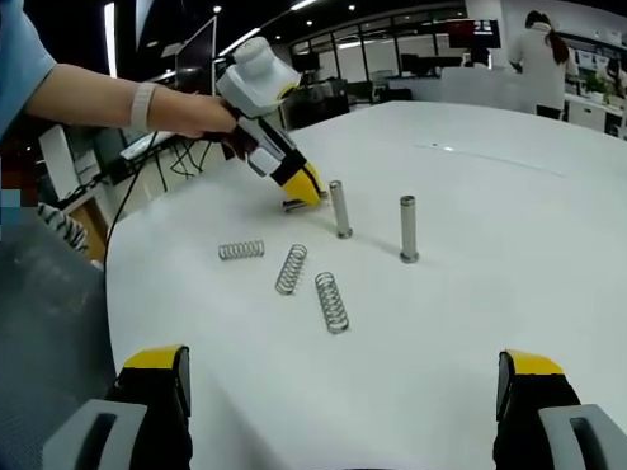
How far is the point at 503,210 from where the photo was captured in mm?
248

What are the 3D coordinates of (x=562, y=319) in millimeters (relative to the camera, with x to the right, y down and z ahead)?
(177, 61, 123)

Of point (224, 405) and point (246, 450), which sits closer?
point (246, 450)

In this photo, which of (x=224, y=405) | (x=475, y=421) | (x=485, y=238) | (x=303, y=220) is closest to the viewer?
(x=475, y=421)

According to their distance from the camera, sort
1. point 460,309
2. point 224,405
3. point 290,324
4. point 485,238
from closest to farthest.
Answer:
point 224,405 < point 460,309 < point 290,324 < point 485,238

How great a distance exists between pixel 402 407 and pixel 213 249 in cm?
26.5

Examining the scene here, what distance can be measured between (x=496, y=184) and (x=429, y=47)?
17.857 ft

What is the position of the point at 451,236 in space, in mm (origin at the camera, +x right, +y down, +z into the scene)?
(131, 2, 233)

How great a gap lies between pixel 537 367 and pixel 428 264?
0.537 ft

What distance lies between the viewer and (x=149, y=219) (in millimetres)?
475

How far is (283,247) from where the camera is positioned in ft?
0.93

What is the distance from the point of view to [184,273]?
28.1cm

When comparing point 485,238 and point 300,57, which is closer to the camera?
point 485,238

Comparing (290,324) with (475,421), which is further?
(290,324)

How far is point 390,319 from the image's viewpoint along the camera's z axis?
176mm

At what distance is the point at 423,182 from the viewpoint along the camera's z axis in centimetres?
34.0

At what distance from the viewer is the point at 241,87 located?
9.42 inches

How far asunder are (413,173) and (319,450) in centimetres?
36.3

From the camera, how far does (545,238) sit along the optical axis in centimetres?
19.4

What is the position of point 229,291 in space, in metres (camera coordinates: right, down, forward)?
(-0.080, 0.052, 0.241)

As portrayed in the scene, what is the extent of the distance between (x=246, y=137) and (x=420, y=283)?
0.731 ft

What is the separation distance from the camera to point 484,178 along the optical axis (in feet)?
1.04

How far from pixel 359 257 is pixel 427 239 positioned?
0.222 feet
